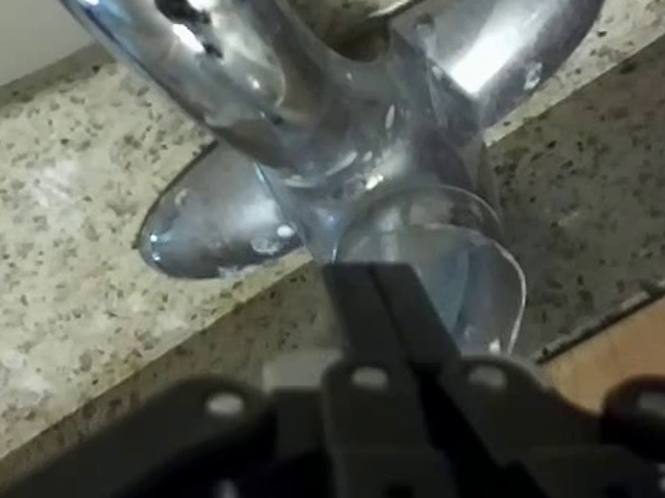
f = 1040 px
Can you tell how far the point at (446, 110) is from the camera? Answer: 285 millimetres
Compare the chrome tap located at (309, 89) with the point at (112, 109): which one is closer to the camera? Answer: the chrome tap located at (309, 89)
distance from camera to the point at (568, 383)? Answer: 290 millimetres
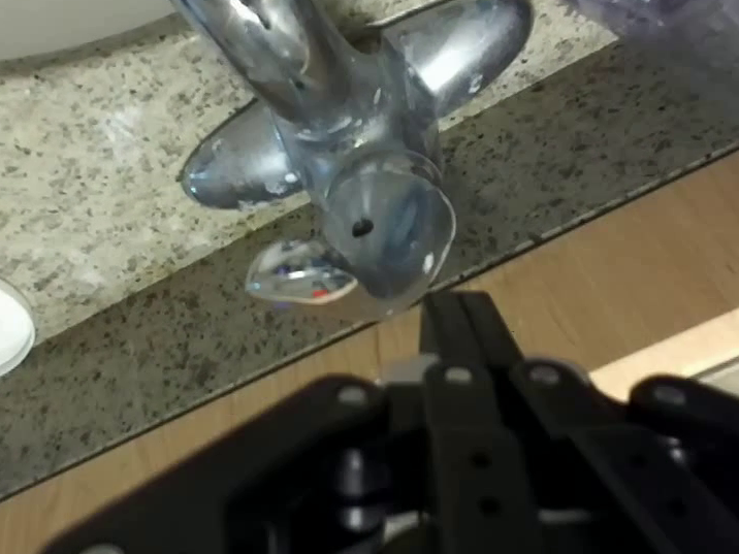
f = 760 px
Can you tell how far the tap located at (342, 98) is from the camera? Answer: 235 millimetres
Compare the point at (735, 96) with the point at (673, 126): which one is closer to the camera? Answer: the point at (735, 96)
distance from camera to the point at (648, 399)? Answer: 123 millimetres
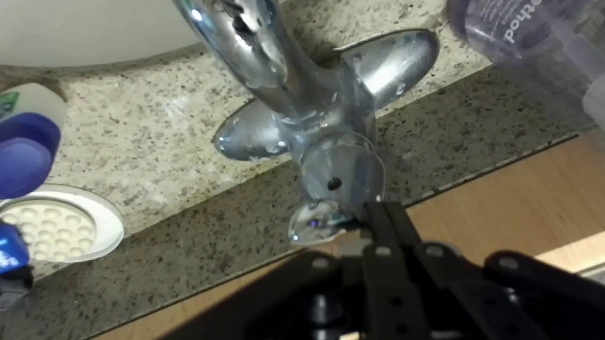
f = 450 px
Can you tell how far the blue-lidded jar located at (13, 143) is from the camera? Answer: 221 millimetres
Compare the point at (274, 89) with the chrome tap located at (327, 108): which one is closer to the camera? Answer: the point at (274, 89)
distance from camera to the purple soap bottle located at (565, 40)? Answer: 211 millimetres
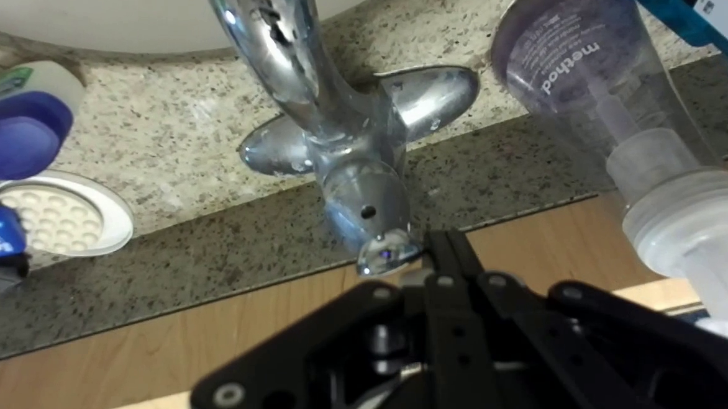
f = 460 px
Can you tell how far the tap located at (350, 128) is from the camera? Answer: 225 millimetres
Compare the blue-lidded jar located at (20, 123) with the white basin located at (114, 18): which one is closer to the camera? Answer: the blue-lidded jar
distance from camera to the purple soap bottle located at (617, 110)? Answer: 207 millimetres
